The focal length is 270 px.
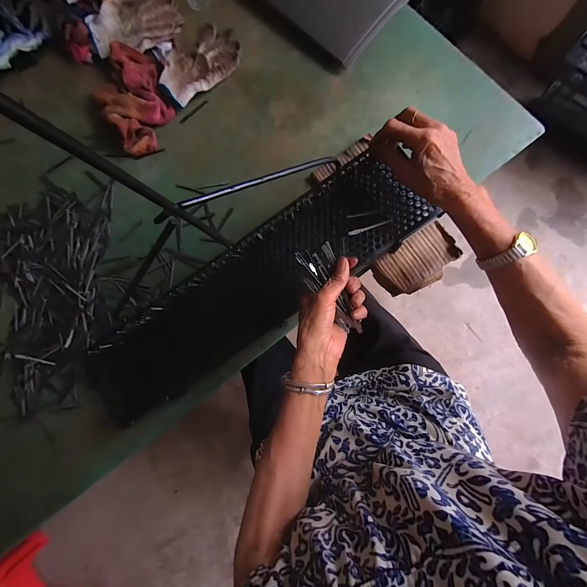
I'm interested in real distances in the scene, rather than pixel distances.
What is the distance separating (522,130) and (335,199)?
341 mm

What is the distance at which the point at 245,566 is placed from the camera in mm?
289

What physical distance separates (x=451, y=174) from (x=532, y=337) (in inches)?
8.65

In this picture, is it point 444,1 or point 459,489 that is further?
point 444,1

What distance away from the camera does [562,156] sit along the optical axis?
0.969 meters

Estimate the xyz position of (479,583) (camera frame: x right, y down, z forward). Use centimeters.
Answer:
(10.7, 16.8, 15.8)

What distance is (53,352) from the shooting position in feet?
1.670

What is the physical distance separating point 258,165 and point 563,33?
1.165m

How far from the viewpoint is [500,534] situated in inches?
7.59

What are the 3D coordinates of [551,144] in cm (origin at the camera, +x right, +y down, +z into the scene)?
(90.6, -52.5, 96.2)

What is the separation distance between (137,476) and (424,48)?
154.4 cm

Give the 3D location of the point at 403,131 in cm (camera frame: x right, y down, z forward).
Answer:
(13.2, -19.4, 32.8)

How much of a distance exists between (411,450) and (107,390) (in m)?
0.443

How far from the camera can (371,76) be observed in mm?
491

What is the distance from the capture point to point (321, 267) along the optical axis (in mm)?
344

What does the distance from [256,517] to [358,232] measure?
1.246 feet

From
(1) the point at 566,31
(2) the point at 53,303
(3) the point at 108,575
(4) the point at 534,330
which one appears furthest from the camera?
(3) the point at 108,575

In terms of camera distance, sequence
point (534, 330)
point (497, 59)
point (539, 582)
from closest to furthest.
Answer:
1. point (539, 582)
2. point (534, 330)
3. point (497, 59)

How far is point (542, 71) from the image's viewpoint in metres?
0.973

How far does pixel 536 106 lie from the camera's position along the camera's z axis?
0.984 m

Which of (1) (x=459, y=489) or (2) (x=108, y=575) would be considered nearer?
(1) (x=459, y=489)

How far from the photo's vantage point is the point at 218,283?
437mm

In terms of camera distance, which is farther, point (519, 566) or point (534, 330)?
point (534, 330)
